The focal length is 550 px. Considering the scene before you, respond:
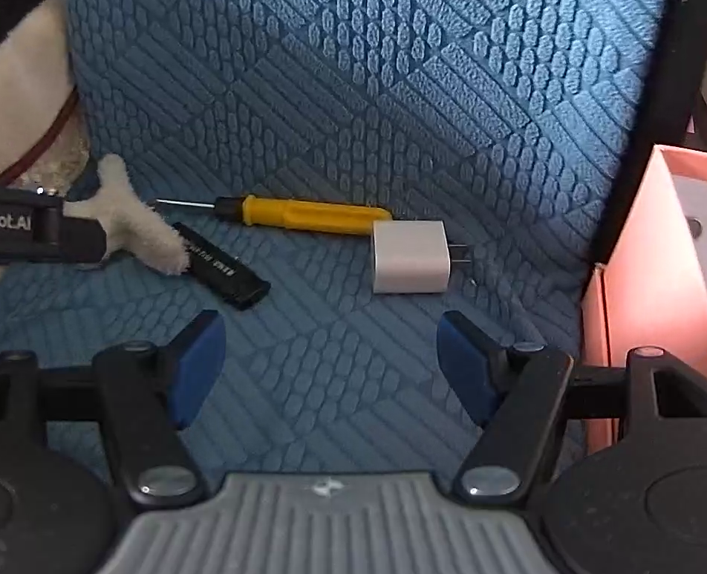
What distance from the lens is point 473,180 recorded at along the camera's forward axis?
315mm

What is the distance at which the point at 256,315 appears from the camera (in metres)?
0.309

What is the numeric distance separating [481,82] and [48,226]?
0.219 metres

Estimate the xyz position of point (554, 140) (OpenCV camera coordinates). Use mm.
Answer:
(109, -75, 274)

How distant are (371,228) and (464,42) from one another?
12.1 centimetres

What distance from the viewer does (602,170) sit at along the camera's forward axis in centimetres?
27.0

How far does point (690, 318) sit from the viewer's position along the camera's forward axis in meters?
0.176

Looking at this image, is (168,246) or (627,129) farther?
(168,246)

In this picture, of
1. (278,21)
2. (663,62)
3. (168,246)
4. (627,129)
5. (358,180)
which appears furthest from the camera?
(358,180)

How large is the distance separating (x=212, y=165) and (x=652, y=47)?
28.0 cm

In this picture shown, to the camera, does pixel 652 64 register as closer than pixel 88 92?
Yes

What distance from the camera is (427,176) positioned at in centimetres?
32.3

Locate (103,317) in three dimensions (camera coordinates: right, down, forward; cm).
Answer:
(-14.5, 2.2, 30.0)

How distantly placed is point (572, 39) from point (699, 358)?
16.3 cm

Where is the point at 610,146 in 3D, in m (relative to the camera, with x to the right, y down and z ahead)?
(0.135, -0.069, 0.260)

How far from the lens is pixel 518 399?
0.263ft

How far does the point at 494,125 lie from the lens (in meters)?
0.283

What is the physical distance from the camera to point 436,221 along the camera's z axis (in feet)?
1.068

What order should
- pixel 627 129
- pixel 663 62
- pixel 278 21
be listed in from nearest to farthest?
1. pixel 663 62
2. pixel 627 129
3. pixel 278 21

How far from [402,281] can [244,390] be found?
0.347ft

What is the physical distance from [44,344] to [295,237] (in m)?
0.171

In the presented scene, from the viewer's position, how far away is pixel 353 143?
32.1 cm

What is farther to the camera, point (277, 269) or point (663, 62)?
point (277, 269)
